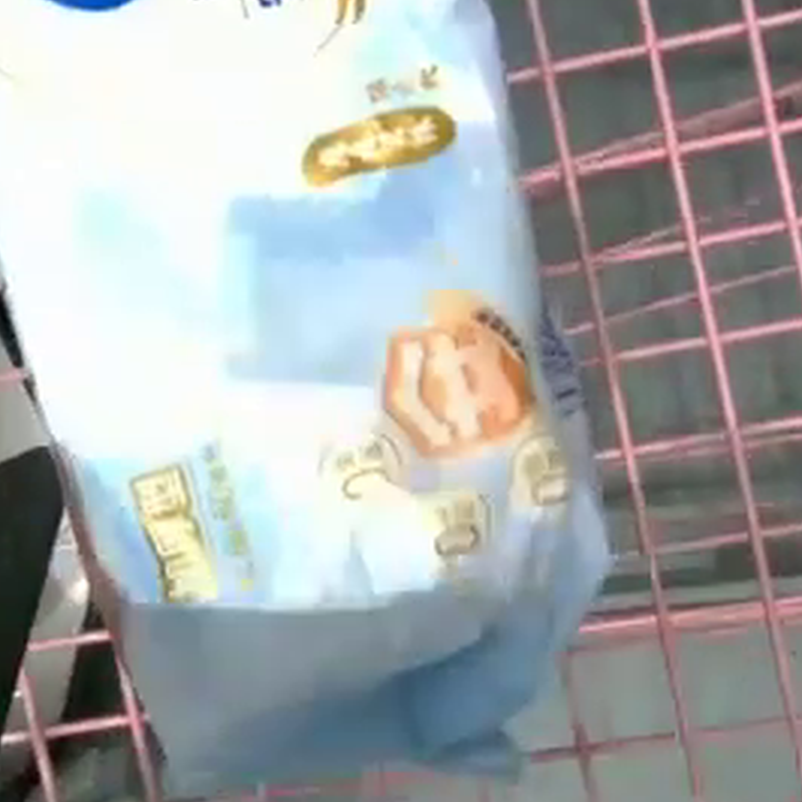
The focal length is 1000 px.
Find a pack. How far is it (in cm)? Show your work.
Location: (299, 369)
Edges: (44, 413), (539, 294)
Span in the image = √((539 - 44)² + (413 - 294)²) = 509 px
Physical span ≈ 7.1 cm
Distance from the camera = focal length × physical span / span in the image = 1000 × 7.1 / 509 = 13.9 cm
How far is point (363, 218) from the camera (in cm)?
13.5
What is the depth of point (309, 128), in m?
0.136
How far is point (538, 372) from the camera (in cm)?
13.7
